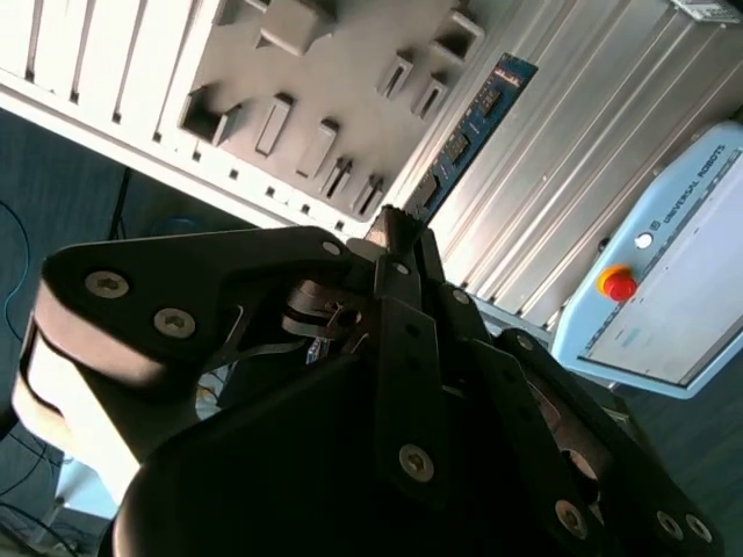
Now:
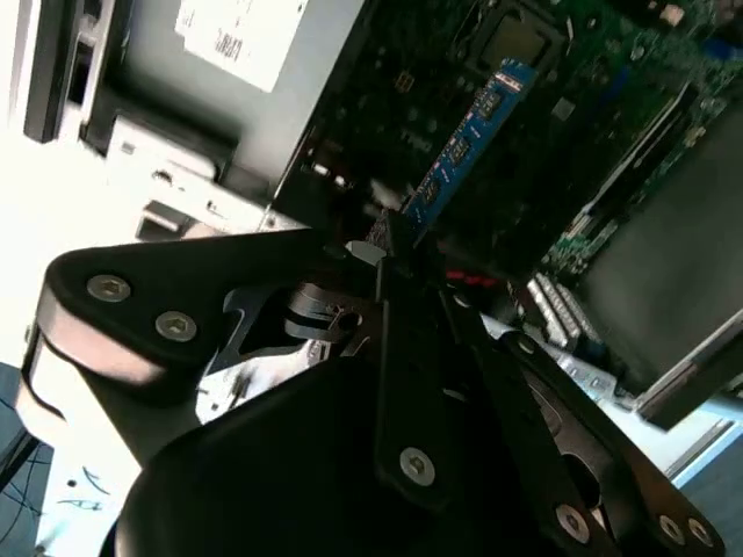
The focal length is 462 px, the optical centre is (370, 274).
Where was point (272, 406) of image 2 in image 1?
on the gripper
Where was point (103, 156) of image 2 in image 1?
out of view
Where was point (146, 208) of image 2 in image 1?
out of view
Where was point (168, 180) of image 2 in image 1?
out of view
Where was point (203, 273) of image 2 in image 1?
on the gripper
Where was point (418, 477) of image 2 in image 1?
on the gripper
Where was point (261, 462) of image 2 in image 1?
on the gripper
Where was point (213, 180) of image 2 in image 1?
out of view
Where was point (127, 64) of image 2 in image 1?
out of view
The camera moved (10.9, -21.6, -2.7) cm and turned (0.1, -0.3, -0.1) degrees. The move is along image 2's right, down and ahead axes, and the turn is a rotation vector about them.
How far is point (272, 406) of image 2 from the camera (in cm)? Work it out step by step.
Same point in image 1: it moves with the camera, so can't triangulate
Depth: about 7.2 cm
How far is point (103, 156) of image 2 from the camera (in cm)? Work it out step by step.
Same point in image 1: out of view, so can't triangulate
Depth: about 19.3 cm
